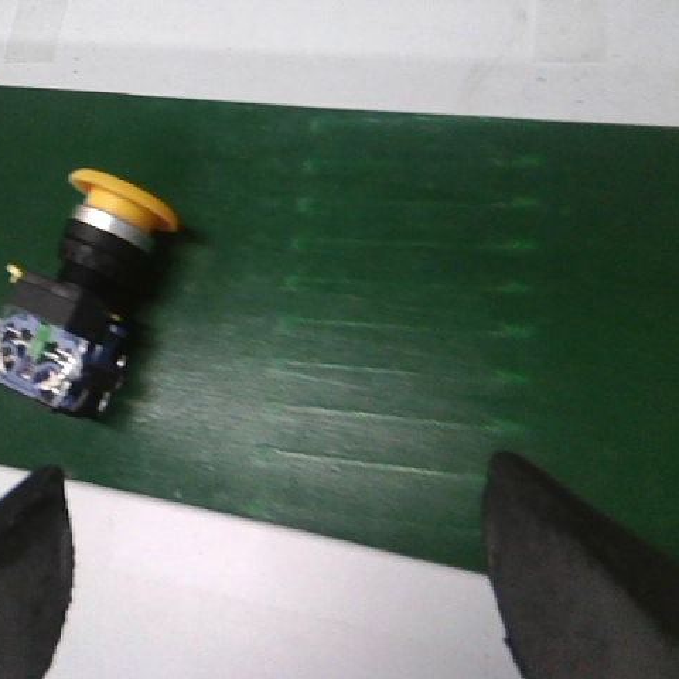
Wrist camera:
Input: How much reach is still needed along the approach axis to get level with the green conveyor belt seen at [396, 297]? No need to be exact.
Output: 5 inches
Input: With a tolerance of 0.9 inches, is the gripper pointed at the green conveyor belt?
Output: no
